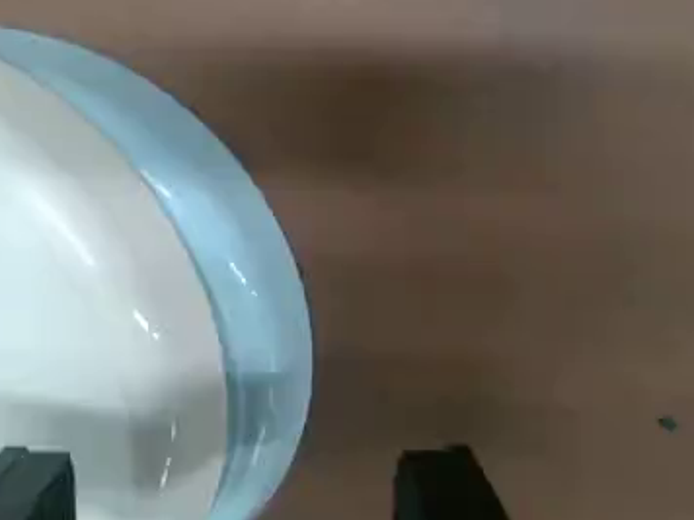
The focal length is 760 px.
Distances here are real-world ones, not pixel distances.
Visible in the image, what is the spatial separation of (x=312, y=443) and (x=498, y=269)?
7.2 cm

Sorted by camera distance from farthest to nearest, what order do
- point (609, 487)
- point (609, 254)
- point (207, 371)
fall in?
1. point (609, 487)
2. point (609, 254)
3. point (207, 371)

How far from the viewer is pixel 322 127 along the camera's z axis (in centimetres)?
18.8

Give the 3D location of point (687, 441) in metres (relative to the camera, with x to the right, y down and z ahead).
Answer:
(0.091, 0.049, 0.212)

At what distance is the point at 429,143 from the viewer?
18.9 cm

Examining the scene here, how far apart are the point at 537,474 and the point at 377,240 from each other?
8.2 centimetres

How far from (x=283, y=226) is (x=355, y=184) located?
22mm

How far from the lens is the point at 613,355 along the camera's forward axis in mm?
205

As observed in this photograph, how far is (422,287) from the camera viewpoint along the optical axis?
0.201m

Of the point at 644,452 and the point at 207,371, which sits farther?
the point at 644,452

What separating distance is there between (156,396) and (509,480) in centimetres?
10.8

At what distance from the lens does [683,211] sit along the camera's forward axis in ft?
0.629

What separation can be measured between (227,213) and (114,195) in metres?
0.030

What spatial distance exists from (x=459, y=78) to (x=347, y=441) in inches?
4.13

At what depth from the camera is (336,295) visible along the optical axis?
0.203 meters

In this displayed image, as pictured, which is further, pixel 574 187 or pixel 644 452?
pixel 644 452

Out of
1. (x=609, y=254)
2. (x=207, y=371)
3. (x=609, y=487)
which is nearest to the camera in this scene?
(x=207, y=371)

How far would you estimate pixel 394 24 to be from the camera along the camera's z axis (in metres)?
0.179

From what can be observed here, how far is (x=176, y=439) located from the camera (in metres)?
0.168

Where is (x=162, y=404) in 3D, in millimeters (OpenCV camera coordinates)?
(-40, 32, 164)

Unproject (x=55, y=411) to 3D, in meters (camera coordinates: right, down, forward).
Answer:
(-0.064, 0.033, 0.162)

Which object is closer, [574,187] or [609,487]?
[574,187]

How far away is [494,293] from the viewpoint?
20.1 cm
